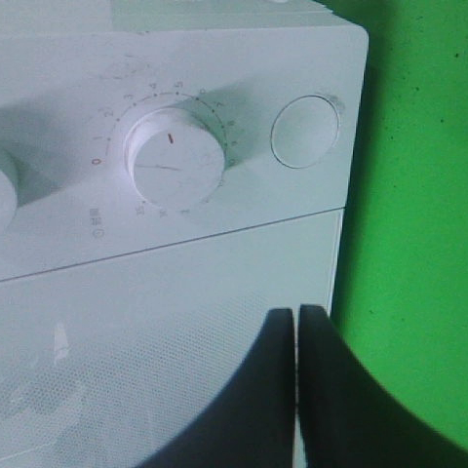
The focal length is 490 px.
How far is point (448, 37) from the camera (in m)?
0.20
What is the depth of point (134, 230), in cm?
20.9
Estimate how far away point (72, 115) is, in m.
0.17
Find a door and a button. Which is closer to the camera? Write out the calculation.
Door: pixel (148, 331), depth ≈ 24.3 cm
Button: pixel (304, 130), depth ≈ 21.5 cm
Compare the depths: 21.5 < 24.3
Closer to the camera: button
